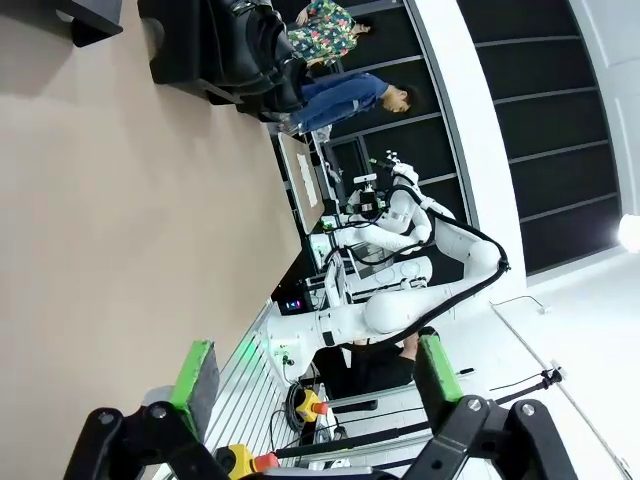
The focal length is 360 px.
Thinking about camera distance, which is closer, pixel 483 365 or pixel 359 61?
pixel 483 365

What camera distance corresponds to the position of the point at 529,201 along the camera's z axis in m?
4.393

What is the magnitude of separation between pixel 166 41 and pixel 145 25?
0.055 meters

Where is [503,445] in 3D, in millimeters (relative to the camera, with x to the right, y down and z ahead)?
(55, 60, 88)

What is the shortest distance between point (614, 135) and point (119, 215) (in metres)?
5.792

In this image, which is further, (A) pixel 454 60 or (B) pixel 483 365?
(A) pixel 454 60

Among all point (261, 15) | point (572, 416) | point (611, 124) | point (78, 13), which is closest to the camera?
point (78, 13)

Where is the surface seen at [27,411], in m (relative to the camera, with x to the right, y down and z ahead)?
(-0.186, 0.105, 0.158)

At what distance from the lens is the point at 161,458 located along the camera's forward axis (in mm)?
84

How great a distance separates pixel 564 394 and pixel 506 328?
1449mm

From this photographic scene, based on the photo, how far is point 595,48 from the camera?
344.8 cm

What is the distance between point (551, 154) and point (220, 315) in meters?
5.147

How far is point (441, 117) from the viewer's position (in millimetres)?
4590

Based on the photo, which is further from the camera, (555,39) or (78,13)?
(555,39)

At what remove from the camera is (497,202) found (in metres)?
4.441

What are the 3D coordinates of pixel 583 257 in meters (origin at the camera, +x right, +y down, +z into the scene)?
(3.946, 0.176, 4.416)

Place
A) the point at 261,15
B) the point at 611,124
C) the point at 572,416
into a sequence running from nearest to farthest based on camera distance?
1. the point at 261,15
2. the point at 572,416
3. the point at 611,124

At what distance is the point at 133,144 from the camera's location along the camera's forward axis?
1.191ft

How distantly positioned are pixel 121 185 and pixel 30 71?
0.153m

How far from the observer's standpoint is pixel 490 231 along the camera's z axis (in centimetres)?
453.1

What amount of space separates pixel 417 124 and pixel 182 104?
184.01 inches

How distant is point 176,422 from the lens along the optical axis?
0.091m

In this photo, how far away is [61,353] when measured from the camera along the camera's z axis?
20.6 cm
